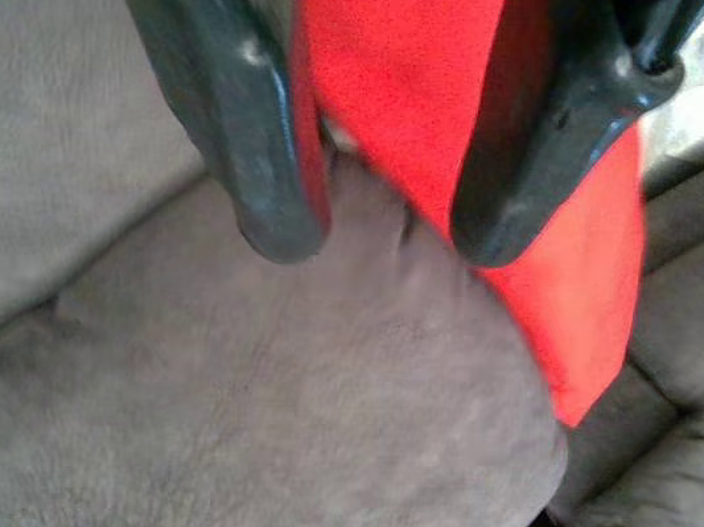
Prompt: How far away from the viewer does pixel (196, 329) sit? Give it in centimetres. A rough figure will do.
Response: 21 centimetres

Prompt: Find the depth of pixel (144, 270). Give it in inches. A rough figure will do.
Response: 9 inches

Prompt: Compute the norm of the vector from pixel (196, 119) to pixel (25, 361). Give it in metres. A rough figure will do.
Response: 0.22 metres

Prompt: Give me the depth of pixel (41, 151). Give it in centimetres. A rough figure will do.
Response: 19 centimetres

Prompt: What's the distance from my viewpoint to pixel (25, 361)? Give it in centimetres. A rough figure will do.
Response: 23 centimetres

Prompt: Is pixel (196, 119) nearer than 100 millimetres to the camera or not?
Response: yes

